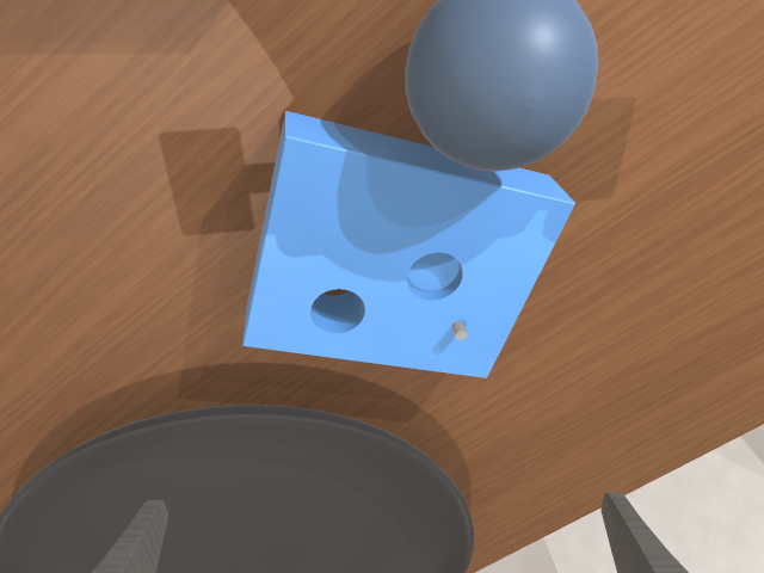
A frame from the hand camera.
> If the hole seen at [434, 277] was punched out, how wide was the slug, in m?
~0.021 m.
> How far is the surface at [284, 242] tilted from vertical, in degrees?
~90 deg.
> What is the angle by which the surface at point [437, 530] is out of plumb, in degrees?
~62 deg.
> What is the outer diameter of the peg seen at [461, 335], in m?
~0.005 m.
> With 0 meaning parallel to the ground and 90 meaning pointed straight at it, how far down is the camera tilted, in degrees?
~55 deg.
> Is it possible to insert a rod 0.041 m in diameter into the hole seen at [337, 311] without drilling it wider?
No.
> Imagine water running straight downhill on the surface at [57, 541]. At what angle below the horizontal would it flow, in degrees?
~22 deg.
